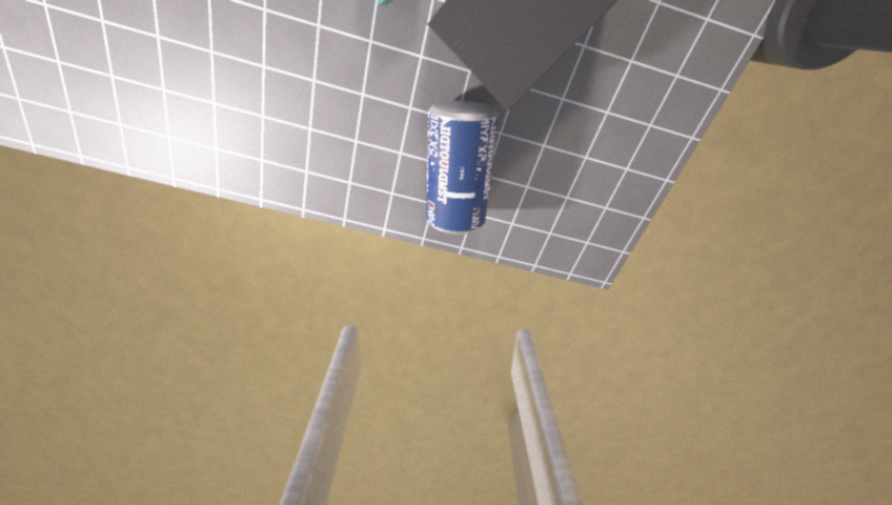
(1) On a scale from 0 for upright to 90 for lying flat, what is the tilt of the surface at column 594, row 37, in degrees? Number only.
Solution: 90
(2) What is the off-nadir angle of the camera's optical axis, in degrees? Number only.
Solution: 32
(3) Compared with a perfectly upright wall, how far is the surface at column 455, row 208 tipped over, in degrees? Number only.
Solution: 87
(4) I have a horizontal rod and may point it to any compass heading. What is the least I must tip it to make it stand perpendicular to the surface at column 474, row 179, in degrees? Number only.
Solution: 63
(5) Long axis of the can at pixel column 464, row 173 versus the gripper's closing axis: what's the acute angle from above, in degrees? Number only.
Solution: 89
